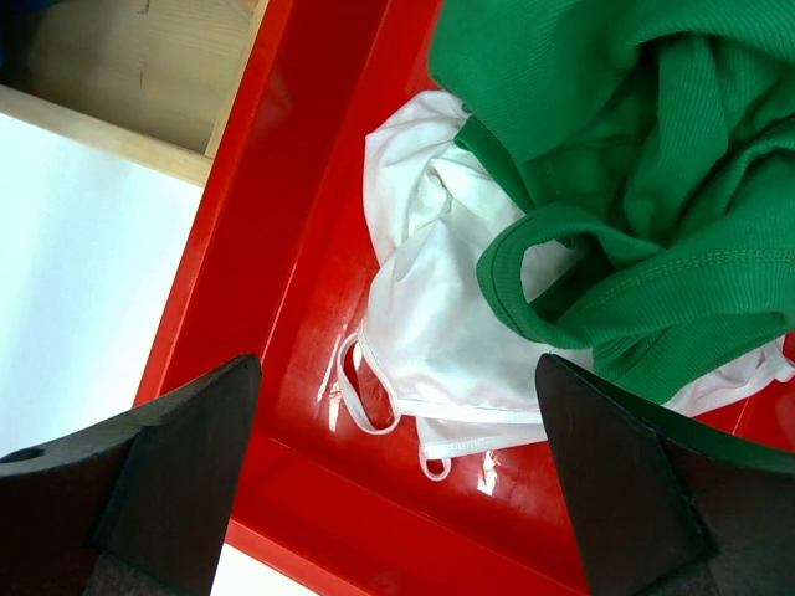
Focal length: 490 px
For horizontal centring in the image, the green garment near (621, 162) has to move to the left.
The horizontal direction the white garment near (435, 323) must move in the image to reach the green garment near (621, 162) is right.
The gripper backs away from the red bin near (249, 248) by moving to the right.
